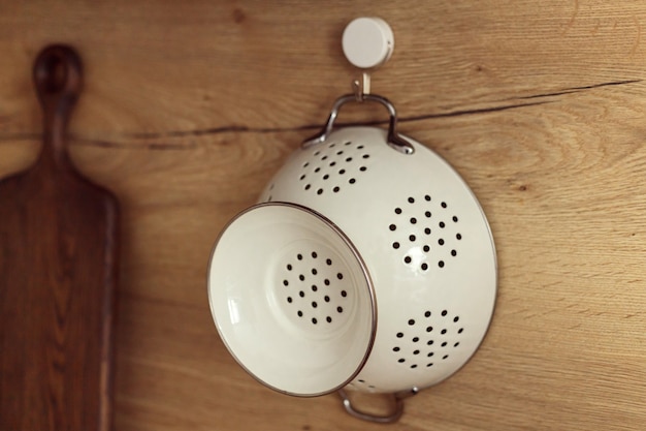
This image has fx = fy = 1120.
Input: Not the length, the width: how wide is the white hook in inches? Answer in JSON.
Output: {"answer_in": 1.6}
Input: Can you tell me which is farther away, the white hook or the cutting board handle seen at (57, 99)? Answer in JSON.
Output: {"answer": "cutting board handle"}
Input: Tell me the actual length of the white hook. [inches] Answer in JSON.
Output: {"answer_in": 2.8}
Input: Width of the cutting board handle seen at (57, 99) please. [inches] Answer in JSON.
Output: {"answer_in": 1.5}
